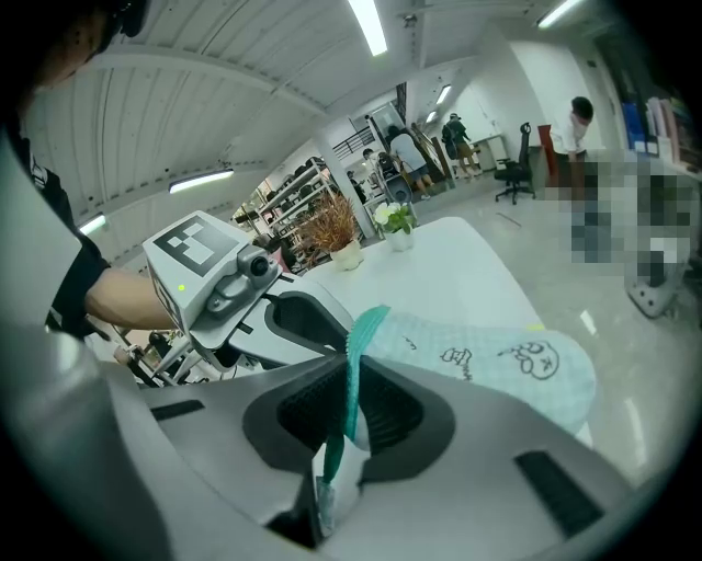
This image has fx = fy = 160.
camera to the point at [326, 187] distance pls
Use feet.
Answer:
9.6 feet.
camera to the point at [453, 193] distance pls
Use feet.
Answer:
10.1 feet.
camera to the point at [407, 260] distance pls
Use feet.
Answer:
1.4 feet.
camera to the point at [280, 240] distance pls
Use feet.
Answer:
11.9 feet.
